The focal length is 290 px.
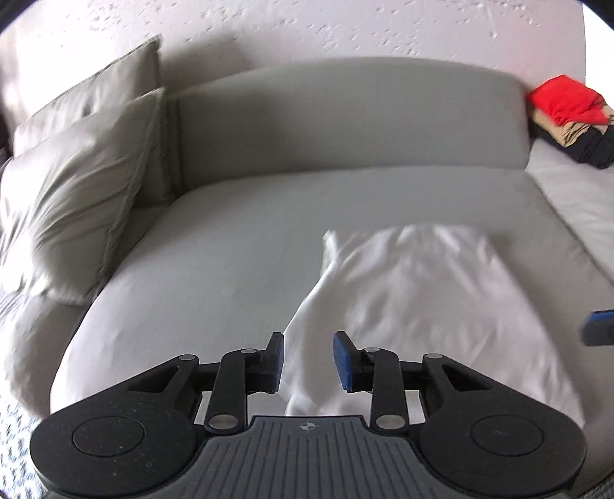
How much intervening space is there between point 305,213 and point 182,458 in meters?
0.328

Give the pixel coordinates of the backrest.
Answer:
(345,119)

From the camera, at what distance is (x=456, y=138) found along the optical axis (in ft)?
1.403

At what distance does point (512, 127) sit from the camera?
1.312ft

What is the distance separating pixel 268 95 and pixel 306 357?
0.453 metres

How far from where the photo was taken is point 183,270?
11.94 inches

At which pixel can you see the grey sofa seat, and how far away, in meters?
(215,245), 0.331 meters

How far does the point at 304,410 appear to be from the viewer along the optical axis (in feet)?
0.552

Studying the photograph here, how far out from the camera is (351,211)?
34.0cm

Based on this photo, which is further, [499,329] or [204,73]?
[204,73]

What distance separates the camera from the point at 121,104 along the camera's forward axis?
1.185 ft

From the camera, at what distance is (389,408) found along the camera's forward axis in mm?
65

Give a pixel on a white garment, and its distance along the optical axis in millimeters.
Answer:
(415, 291), 225 millimeters

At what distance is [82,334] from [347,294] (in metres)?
0.298

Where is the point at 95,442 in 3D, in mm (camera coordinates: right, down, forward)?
(-50, 40, 42)

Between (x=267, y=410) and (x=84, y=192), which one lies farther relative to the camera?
(x=84, y=192)

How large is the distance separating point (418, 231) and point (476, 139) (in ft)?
1.002

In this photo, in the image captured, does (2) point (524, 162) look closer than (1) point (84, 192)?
No

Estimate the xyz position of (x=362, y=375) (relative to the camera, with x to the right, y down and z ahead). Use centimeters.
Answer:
(1.8, 3.7, 9.3)

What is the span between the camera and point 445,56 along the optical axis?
17.04 inches
